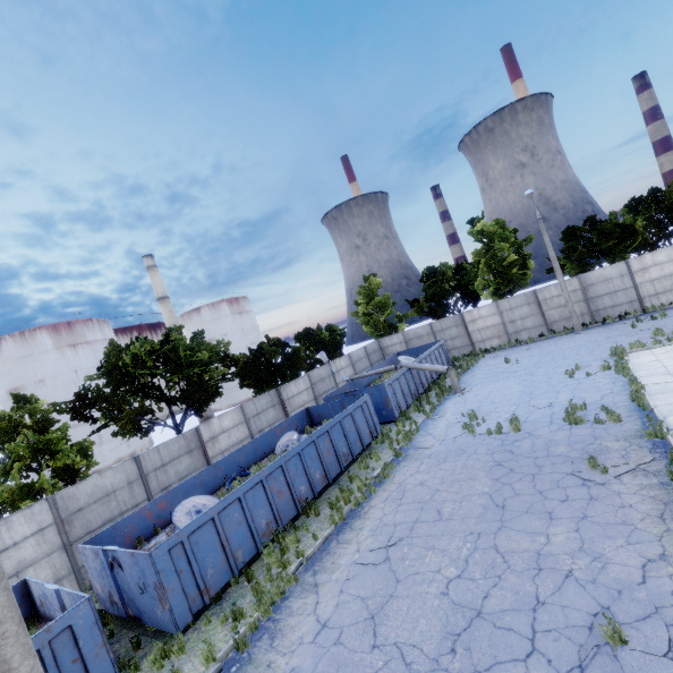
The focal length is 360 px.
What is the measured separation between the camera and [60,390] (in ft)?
130

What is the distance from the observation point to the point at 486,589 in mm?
7161

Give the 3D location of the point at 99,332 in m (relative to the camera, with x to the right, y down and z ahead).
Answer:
(-28.66, -0.45, 44.41)

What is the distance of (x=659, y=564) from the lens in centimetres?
634

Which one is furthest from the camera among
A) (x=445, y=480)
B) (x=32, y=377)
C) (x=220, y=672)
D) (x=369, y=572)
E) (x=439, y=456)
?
(x=32, y=377)

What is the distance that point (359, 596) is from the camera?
27.0ft

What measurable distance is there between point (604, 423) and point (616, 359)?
254 inches

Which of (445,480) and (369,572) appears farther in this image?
(445,480)

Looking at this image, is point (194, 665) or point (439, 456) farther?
point (439, 456)

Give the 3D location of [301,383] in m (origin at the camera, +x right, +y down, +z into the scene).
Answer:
(-2.33, 3.25, 24.95)

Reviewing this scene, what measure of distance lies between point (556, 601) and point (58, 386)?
47.5 metres

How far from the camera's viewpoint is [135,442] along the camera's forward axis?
43964 millimetres

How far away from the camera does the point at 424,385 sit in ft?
78.8

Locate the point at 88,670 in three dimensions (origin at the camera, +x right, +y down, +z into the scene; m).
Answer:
(-5.00, 6.77, 7.47)

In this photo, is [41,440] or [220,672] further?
[41,440]

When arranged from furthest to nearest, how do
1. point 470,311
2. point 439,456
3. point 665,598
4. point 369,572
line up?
1. point 470,311
2. point 439,456
3. point 369,572
4. point 665,598

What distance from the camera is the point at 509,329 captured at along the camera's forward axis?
2915 centimetres

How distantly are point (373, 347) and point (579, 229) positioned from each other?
771 inches

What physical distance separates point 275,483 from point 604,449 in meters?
10.1

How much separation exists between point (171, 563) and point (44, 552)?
7.09m

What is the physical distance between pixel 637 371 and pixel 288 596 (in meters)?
15.9

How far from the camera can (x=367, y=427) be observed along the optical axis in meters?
17.7

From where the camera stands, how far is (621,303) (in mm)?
24972
